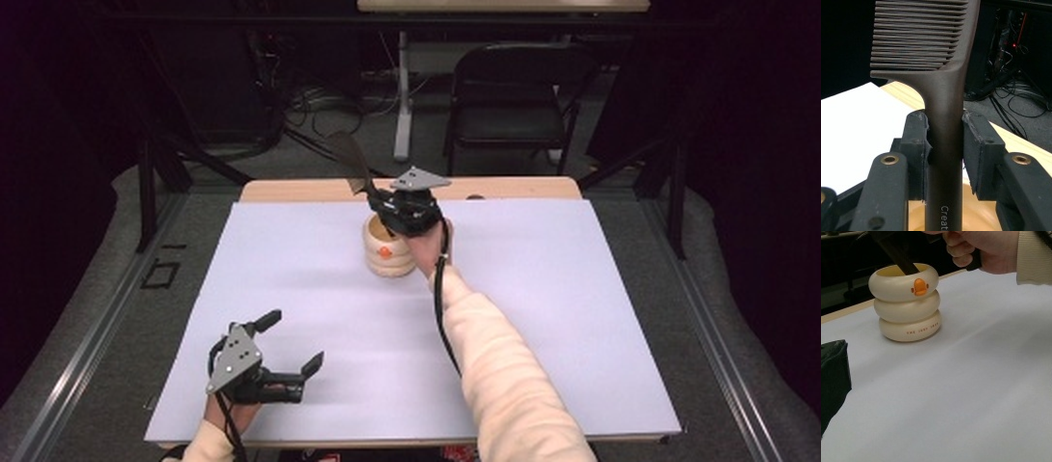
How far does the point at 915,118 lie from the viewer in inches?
3.68

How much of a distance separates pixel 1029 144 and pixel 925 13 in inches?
12.58

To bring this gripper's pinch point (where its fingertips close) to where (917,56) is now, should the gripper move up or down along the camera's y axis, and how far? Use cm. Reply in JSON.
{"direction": "up", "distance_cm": 3.3}

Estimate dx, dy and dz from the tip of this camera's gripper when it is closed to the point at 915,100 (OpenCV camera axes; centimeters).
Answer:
(-4.5, -3.6, 30.8)

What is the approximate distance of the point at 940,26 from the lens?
0.301 feet

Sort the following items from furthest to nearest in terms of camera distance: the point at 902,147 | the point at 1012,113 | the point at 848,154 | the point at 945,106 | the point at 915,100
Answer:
1. the point at 1012,113
2. the point at 915,100
3. the point at 848,154
4. the point at 945,106
5. the point at 902,147

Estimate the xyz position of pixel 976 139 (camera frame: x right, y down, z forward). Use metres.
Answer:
(0.015, 0.009, 0.078)

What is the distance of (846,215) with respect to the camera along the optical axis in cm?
6.3

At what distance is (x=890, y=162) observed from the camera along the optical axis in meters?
0.069

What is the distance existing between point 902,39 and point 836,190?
0.223m

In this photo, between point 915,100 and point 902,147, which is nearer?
point 902,147

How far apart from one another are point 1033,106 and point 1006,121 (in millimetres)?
329

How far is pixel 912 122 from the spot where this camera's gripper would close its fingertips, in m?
0.027

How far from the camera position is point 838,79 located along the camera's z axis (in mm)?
612

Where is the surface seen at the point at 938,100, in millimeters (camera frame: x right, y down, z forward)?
(1, -7, 94)

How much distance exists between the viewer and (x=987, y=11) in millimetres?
1394

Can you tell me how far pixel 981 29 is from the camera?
145.8 cm

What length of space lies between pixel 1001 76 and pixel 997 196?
178.6 centimetres

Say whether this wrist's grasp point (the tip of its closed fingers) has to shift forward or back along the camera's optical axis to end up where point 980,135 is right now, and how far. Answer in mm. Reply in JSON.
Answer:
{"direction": "back", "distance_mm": 33}

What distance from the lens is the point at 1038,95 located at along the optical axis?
172.6 centimetres

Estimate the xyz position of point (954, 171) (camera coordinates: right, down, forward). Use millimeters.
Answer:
(8, 26, 98)

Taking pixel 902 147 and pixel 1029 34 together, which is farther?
pixel 1029 34

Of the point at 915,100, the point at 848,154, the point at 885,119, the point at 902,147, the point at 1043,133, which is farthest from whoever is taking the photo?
the point at 1043,133

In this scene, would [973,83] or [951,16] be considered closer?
[951,16]

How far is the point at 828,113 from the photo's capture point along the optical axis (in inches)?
14.37

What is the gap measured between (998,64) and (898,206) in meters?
1.776

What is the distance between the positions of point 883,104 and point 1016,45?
1620 millimetres
